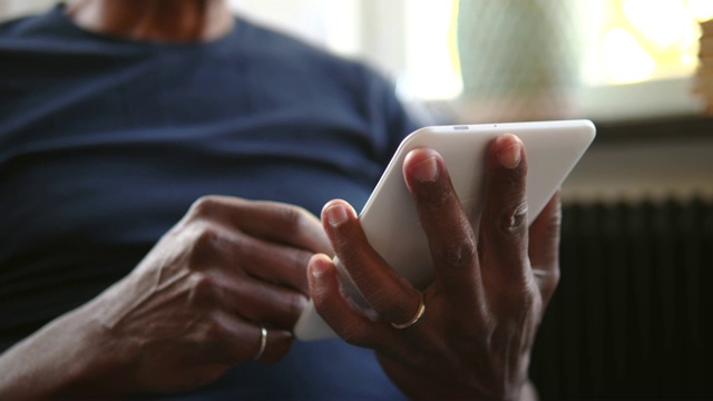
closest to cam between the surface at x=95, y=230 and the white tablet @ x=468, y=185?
The white tablet @ x=468, y=185
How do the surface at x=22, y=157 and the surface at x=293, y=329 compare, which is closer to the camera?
The surface at x=293, y=329
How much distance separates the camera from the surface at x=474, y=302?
Approx. 55.9 cm
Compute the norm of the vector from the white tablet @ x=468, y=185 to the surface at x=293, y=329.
Approx. 15.0 cm
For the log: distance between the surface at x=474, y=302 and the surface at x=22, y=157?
Approx. 35.7 cm
